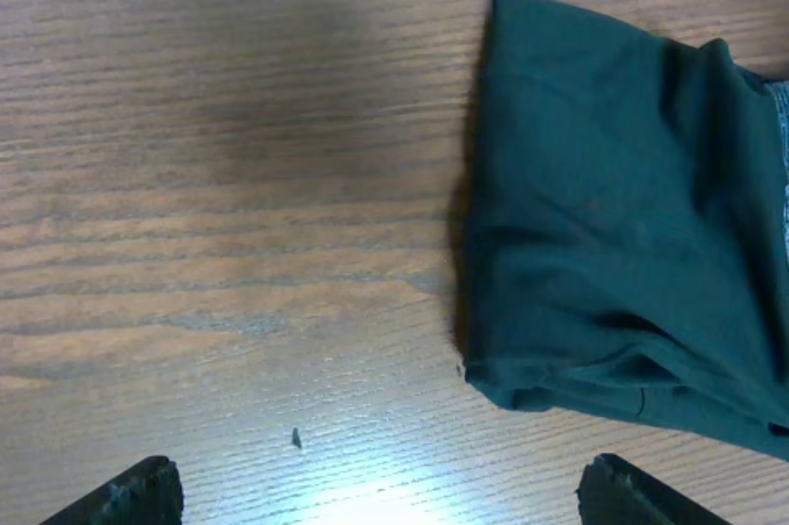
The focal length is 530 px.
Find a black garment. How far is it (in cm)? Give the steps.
Pixel: (644, 326)
Opposite edges: (661, 425), (736, 68)
Span in pixels = √((736 − 661)² + (425 − 68)²) = 365 px
True span ≈ 16.9 cm
Distance = focal length × true span / span in pixels = 530 × 16.9 / 365 = 24.5 cm
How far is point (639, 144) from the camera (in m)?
0.25
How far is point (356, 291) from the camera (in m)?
0.25
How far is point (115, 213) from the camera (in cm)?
23.5
